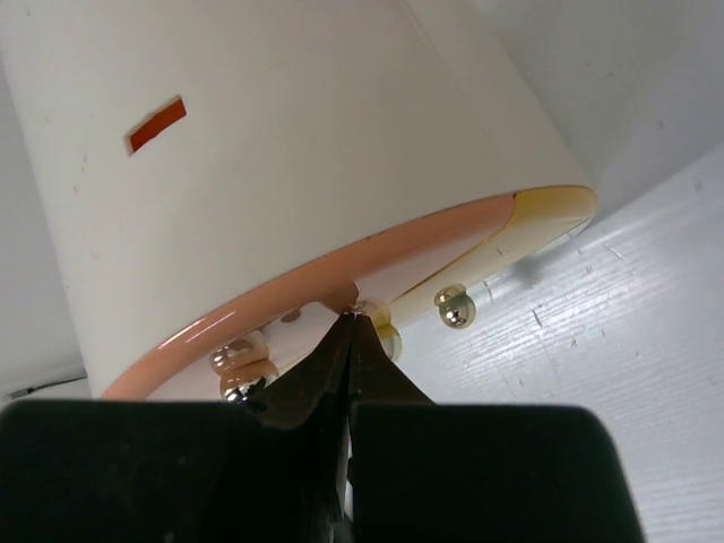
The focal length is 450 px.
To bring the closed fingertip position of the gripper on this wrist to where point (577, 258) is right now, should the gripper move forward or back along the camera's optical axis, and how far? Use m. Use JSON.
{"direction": "forward", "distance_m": 0.132}

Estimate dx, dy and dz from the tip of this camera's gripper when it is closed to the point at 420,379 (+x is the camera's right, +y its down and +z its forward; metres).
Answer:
(0.047, 0.077, 0.233)

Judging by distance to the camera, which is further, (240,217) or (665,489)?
(665,489)

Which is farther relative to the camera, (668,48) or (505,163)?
(668,48)

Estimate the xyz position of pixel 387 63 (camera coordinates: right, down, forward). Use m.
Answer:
(0.004, -0.060, 0.129)

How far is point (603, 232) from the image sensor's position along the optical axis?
0.269 meters

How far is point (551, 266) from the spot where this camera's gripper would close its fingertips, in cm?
19.1

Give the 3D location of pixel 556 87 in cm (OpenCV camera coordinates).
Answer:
(11.4, -11.2, 27.4)

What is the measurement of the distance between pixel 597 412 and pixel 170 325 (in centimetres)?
27.3

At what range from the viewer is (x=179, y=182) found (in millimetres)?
123

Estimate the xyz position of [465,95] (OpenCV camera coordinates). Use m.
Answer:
(0.029, -0.053, 0.137)

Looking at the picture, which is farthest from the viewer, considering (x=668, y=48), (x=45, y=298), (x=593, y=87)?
(x=45, y=298)

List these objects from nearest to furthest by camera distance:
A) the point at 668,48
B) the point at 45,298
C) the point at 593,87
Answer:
the point at 668,48
the point at 593,87
the point at 45,298

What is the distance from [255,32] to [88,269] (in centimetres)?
9.1

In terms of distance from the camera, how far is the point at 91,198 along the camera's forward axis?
13.8 cm

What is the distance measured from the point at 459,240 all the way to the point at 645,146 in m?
0.184

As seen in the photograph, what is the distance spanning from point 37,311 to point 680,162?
77.9 centimetres

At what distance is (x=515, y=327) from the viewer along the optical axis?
317 millimetres

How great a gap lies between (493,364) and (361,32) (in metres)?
0.265

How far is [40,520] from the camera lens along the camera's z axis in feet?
0.095

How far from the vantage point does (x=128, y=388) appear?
13.7cm

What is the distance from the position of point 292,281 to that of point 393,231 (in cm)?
2.9

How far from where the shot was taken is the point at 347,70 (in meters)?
0.125

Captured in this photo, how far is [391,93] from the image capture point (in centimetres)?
12.6

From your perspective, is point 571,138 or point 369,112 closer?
point 369,112

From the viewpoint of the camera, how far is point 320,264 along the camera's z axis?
11.6 centimetres

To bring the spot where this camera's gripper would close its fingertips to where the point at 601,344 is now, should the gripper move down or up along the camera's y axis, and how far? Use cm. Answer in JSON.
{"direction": "down", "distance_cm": 2.9}
